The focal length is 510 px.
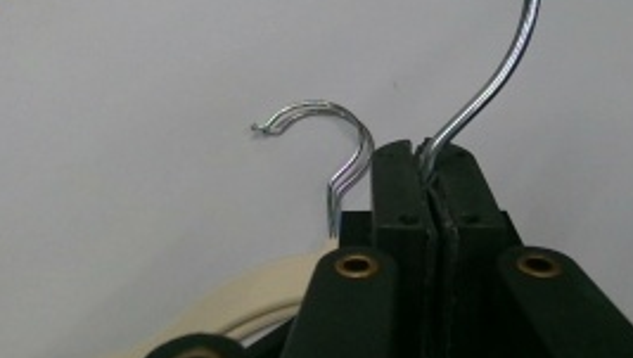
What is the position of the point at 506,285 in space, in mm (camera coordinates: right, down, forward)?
(26, 15, 70)

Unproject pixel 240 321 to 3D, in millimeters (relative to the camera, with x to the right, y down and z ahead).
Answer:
(-27, 51, 189)

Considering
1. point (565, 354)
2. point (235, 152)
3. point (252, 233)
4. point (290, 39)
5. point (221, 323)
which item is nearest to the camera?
point (565, 354)

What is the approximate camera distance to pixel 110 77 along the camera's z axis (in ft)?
0.88

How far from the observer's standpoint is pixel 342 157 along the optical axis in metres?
0.24

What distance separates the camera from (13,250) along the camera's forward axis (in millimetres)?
215

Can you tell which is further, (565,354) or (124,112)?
(124,112)

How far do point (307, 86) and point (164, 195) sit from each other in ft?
0.29

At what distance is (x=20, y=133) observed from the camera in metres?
0.25

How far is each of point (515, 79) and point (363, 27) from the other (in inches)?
3.52

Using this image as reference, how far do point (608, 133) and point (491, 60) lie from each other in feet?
0.23

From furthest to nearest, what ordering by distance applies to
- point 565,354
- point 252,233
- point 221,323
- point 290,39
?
point 290,39 → point 252,233 → point 221,323 → point 565,354

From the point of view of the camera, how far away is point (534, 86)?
0.26 metres

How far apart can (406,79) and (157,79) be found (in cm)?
12.8

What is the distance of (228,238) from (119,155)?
68 mm

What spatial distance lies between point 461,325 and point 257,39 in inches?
9.07

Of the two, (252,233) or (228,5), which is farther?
(228,5)

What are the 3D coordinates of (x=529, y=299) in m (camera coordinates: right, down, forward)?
(0.028, 0.016, 0.066)

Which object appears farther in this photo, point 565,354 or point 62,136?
point 62,136

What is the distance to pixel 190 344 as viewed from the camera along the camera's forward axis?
6.5 cm

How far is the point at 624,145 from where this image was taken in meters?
0.24

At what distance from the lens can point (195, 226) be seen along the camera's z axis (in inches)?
8.61

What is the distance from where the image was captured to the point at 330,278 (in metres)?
0.07
